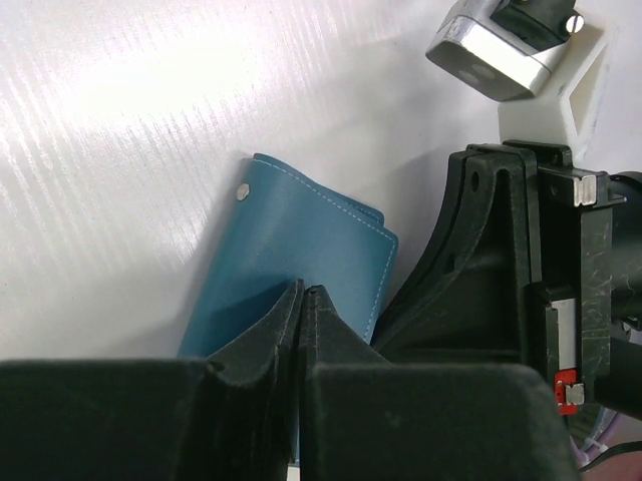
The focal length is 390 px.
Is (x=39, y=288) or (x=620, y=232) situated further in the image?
(x=620, y=232)

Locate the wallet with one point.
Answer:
(292, 261)

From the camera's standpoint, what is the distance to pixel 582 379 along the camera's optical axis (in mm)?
142

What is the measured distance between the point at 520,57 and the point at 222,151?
0.107m

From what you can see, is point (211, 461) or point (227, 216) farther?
point (227, 216)

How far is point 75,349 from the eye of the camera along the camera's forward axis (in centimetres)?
12.0

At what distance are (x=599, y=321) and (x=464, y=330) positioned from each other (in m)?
0.047

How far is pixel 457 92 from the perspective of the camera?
21.0 centimetres

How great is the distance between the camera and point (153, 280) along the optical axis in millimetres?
131

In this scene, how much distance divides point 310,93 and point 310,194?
0.046 m

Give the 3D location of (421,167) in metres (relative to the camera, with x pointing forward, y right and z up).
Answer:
(0.201, 0.050, 0.040)

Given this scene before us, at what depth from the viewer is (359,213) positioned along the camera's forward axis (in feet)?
0.501

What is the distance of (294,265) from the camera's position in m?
0.142

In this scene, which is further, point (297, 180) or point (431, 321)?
point (431, 321)

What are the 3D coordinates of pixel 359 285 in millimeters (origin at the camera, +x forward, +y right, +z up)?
(158, 14, -16)

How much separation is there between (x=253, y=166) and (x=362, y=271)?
59 millimetres

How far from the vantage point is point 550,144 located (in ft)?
0.454

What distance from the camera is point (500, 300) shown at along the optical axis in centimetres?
15.7
